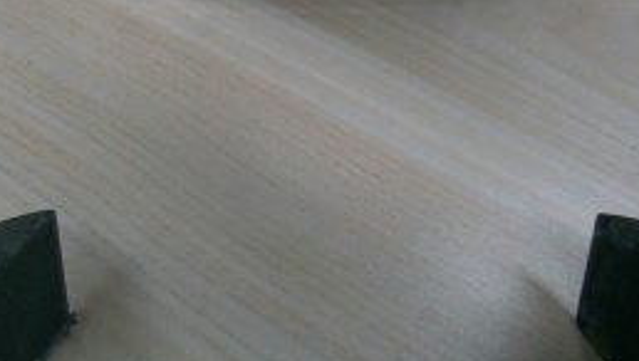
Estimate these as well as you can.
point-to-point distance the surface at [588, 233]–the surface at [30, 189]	11 cm
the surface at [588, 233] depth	11 cm
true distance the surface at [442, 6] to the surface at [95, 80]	9 cm
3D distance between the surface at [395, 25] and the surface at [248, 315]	8 cm
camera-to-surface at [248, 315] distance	10 cm
